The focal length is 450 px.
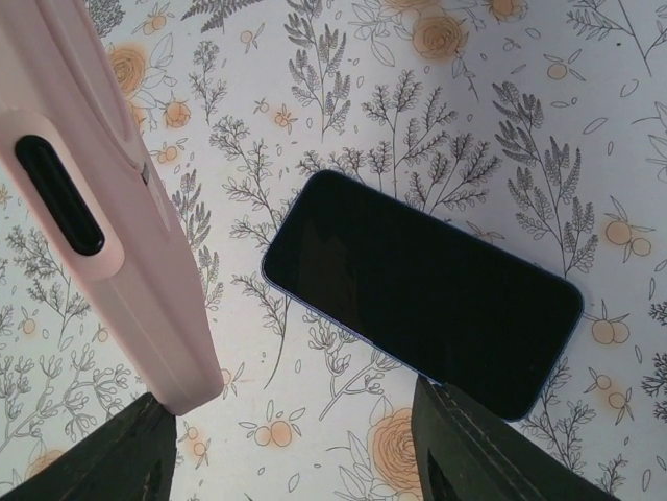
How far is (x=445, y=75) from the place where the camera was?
25.3cm

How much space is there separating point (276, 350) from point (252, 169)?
10.5 centimetres

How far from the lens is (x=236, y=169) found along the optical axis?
26.2 cm

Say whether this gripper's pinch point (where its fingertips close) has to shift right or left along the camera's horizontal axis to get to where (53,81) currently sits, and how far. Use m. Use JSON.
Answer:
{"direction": "left", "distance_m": 0.035}

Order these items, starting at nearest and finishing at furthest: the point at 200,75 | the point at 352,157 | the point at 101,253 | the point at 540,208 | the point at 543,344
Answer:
the point at 101,253 → the point at 543,344 → the point at 540,208 → the point at 352,157 → the point at 200,75

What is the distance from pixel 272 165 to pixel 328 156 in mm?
33

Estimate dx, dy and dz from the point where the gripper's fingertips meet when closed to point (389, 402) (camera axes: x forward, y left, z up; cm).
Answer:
(12.9, -3.4, -4.0)

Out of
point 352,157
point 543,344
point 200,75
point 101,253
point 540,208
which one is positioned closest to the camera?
point 101,253

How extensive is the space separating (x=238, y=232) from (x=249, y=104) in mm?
79

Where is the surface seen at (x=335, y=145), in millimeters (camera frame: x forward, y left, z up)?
(255, 0, 59)

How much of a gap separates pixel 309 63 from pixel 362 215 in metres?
0.103

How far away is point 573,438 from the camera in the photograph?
0.686 feet

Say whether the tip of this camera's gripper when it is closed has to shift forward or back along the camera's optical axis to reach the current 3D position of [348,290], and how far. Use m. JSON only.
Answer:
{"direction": "forward", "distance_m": 0.135}

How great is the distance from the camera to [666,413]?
206 millimetres

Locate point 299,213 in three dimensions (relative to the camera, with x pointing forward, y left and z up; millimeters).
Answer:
(242, 19, 20)

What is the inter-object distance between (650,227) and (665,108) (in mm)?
60

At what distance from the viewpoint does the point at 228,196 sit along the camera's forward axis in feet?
0.852

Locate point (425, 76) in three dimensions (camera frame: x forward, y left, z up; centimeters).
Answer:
(25.4, -5.1, 9.6)

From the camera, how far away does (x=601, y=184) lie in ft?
0.750

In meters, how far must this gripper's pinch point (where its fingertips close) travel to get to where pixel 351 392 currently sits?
0.139

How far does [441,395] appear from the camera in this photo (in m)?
0.090

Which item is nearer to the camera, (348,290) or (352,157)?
(348,290)

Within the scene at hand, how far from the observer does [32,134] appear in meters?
0.062

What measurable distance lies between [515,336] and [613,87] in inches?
5.37

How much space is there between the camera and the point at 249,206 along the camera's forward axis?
0.841ft

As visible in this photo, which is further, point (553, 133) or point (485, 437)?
point (553, 133)

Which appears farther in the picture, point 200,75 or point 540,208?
point 200,75
